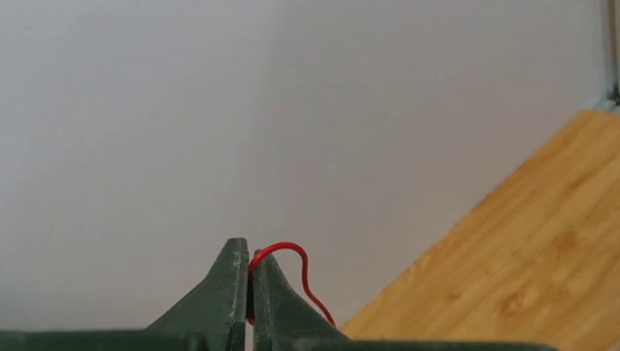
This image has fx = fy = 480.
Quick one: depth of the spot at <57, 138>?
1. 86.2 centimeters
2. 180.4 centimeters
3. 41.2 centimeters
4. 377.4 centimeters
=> 3
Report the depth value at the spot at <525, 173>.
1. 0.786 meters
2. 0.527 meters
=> 1
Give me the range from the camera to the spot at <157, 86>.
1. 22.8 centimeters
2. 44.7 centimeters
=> 2
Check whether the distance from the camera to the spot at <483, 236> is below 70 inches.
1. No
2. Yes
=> 2
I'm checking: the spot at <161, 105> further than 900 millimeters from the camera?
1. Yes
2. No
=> 2
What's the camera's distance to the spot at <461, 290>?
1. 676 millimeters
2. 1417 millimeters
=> 1
